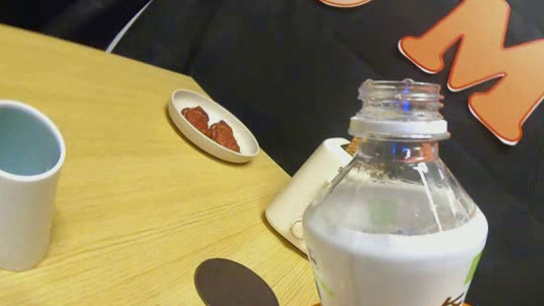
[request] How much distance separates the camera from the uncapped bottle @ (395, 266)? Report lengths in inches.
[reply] It's about 2.9 inches away.
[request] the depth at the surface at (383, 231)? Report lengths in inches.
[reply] Around 3.1 inches.
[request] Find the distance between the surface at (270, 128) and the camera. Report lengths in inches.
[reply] I'd estimate 29.7 inches.
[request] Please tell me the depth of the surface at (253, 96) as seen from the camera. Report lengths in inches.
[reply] I'd estimate 30.6 inches.
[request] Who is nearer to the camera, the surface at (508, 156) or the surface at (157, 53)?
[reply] the surface at (508, 156)
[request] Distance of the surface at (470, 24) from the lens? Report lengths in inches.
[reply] Looks like 22.4 inches.
